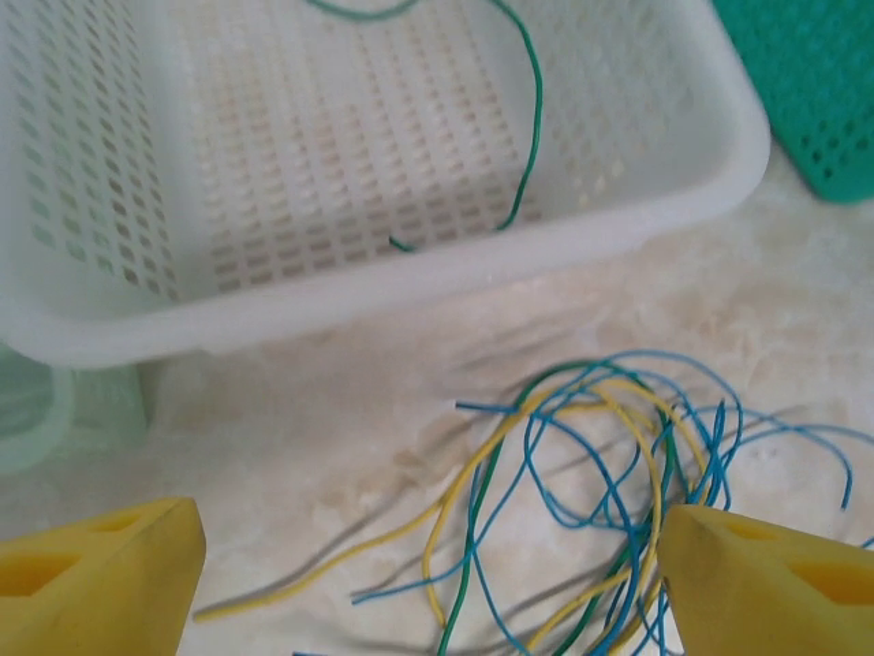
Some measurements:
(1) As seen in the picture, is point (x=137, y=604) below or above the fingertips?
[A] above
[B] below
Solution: [B] below
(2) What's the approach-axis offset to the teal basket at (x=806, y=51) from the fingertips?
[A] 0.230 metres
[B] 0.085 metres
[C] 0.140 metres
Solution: [A] 0.230 metres
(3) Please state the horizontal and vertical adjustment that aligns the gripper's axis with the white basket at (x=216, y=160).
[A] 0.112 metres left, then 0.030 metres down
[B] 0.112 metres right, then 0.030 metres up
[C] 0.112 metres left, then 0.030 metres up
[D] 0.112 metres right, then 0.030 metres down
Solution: [C] 0.112 metres left, then 0.030 metres up
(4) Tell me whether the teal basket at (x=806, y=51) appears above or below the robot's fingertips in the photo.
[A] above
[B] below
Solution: [A] above
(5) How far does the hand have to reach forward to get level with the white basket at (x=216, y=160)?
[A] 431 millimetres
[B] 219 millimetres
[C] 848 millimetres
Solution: [B] 219 millimetres
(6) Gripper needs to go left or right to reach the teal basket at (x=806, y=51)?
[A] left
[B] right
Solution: [B] right
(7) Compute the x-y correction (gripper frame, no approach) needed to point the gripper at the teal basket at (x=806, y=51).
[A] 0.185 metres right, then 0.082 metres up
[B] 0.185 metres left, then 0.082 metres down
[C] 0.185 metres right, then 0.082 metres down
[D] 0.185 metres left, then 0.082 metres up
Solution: [A] 0.185 metres right, then 0.082 metres up
